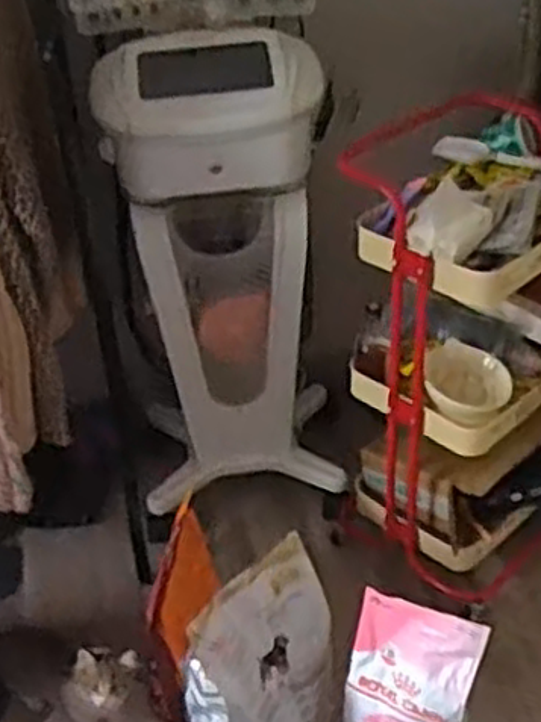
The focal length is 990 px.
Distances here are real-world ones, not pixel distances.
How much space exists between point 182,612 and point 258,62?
930 mm

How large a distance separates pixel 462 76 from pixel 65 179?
76.7 cm

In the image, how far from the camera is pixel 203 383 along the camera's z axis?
1.994m

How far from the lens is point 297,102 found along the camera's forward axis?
1.660 meters

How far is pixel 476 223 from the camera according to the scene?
5.061 feet

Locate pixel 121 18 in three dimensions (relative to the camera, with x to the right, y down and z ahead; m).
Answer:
(-0.275, -0.633, 1.836)

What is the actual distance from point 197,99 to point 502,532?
3.222 feet

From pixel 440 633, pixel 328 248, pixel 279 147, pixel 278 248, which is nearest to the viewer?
pixel 440 633

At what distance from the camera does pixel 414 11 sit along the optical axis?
1.855m

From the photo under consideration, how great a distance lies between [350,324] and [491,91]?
62.8 centimetres

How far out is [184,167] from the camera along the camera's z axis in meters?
1.695

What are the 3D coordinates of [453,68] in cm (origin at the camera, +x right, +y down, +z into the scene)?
(34.7, -55.4, 187.7)

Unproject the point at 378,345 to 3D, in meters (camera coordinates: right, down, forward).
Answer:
(0.189, -0.026, 1.732)

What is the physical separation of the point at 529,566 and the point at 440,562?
19.0 cm

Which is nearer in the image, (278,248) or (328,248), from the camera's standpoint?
(278,248)

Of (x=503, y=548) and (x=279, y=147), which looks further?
(x=503, y=548)

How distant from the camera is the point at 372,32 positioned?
1885 mm

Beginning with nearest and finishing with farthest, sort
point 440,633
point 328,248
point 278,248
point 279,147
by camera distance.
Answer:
1. point 440,633
2. point 279,147
3. point 278,248
4. point 328,248

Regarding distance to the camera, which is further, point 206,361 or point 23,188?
point 206,361

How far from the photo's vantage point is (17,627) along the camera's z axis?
1921mm

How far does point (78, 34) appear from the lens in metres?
1.817

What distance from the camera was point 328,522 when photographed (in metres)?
2.089

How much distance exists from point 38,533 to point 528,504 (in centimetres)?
114.0
